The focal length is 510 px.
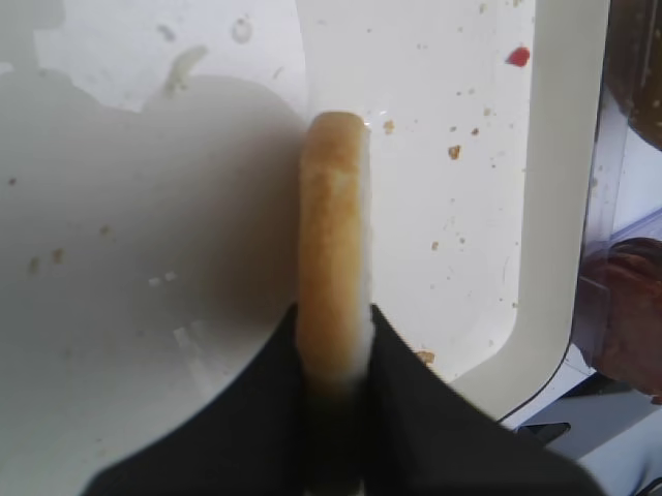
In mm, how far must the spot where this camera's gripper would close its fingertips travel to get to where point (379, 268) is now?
73

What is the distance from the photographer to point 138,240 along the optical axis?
5.51 inches

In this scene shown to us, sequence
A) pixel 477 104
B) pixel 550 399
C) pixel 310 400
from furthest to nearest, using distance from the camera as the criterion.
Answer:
pixel 550 399 → pixel 477 104 → pixel 310 400

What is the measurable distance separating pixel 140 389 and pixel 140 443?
0.069ft

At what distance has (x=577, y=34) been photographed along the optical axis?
184 mm

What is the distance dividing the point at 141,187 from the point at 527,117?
0.151 m

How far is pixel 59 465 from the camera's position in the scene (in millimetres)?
151

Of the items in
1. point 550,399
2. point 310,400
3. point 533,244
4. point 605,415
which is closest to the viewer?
point 310,400

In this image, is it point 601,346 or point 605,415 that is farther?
point 605,415

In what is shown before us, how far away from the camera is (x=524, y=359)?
0.823 ft

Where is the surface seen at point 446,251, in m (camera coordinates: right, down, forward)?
(0.047, 0.011, 0.209)

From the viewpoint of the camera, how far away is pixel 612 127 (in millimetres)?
196

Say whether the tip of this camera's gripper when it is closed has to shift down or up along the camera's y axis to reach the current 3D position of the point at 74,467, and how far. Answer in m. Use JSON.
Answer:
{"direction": "down", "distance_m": 0.045}

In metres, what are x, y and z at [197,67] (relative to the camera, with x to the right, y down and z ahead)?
(-0.035, -0.041, 0.132)

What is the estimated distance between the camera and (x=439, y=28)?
0.551 ft

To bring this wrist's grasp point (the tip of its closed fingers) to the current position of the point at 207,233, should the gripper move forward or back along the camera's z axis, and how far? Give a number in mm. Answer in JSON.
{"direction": "forward", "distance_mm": 29}

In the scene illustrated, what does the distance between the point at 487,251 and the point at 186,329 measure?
0.435 ft

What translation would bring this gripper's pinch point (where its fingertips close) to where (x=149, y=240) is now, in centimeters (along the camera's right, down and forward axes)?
(-5.2, -2.3, 2.0)

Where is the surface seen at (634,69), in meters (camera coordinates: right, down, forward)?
(0.111, -0.057, 0.188)

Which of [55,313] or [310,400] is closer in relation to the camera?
[310,400]

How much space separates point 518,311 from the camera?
0.251 meters

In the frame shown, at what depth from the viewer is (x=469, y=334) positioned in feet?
0.780

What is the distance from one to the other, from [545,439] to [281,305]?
342mm

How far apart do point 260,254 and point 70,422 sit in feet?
0.237

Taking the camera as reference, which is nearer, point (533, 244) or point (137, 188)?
point (137, 188)

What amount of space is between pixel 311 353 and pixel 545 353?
0.195 m

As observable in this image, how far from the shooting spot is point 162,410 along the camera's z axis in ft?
0.535
